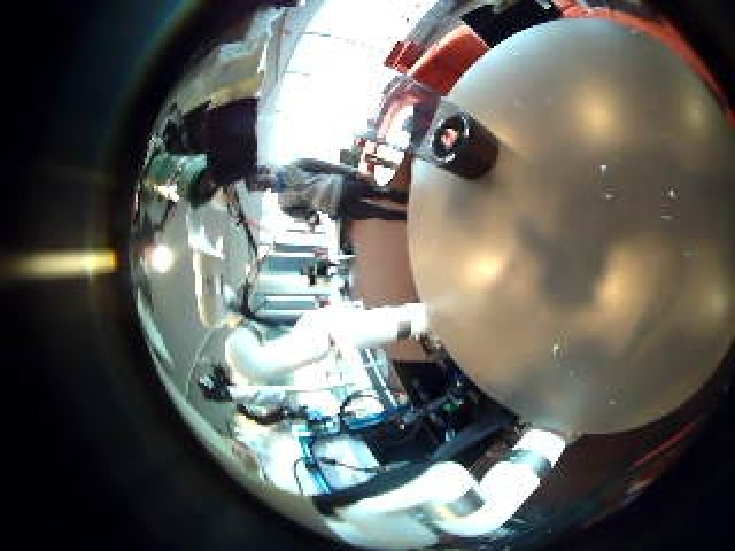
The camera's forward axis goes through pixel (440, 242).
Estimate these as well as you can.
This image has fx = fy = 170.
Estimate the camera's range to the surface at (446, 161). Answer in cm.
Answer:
The distance between the lens and the surface at (446, 161) is 28.7 centimetres.
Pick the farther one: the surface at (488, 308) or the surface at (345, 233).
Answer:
Out of the surface at (488, 308) and the surface at (345, 233), the one further from the camera is the surface at (345, 233).
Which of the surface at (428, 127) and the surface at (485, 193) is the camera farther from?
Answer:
Between the surface at (428, 127) and the surface at (485, 193), the object deeper in the scene is the surface at (485, 193).
